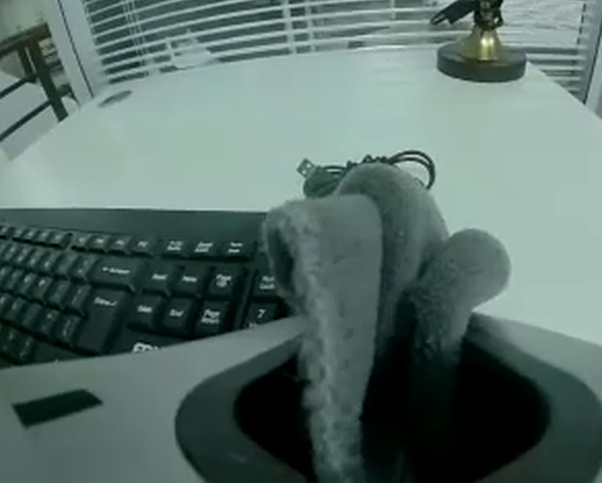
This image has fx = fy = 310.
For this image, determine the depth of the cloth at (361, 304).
8.1 centimeters
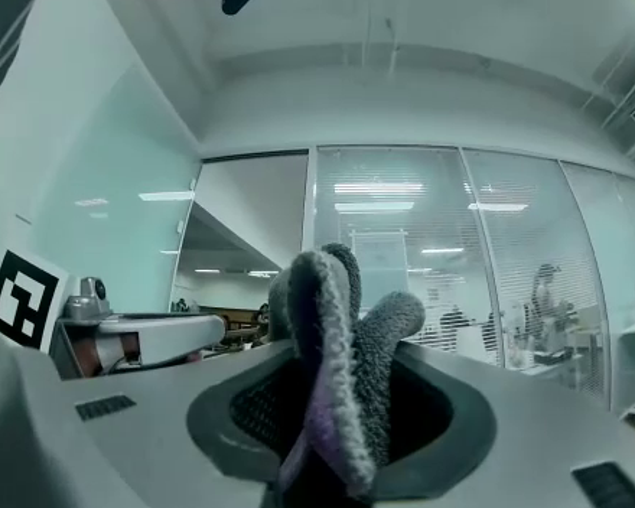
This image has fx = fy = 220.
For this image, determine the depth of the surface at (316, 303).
8.6 centimeters
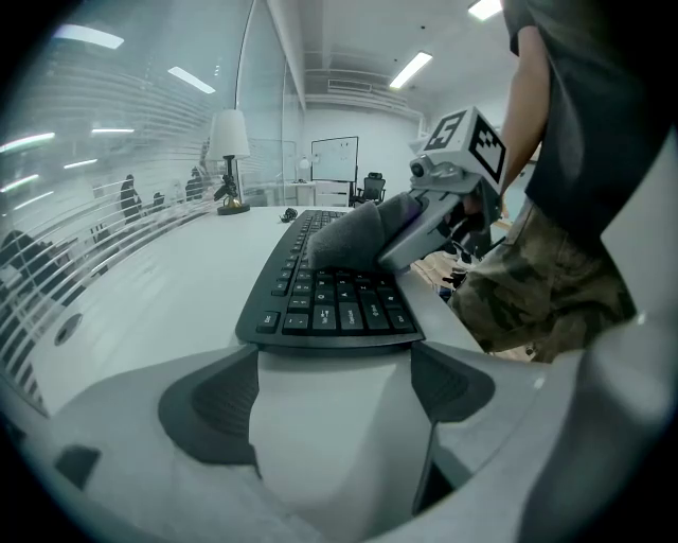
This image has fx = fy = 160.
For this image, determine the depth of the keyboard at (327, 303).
12.5 centimeters
